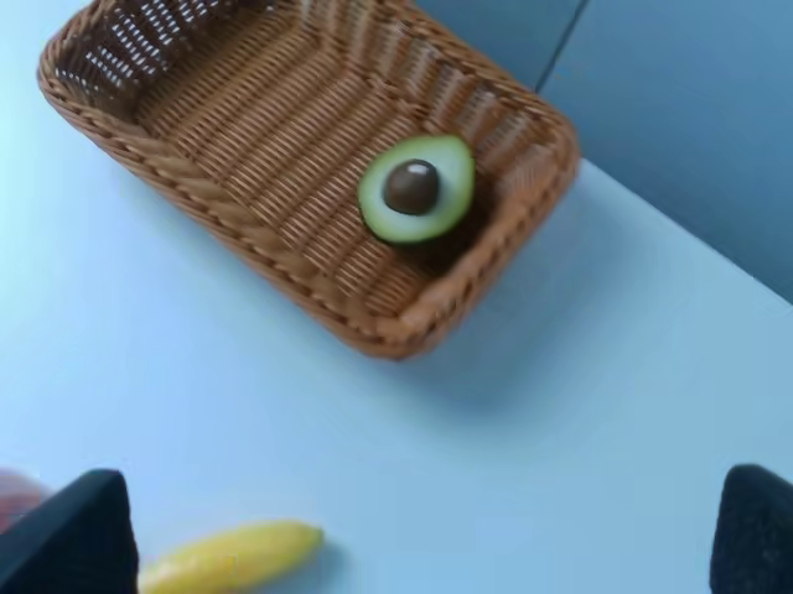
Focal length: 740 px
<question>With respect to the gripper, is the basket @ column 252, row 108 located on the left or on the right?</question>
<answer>left</answer>
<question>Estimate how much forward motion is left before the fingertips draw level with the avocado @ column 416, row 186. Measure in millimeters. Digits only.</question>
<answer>338</answer>
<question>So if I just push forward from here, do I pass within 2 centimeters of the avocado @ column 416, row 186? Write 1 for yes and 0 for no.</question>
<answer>0</answer>
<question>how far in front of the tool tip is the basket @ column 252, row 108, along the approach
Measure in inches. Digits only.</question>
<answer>16.6</answer>
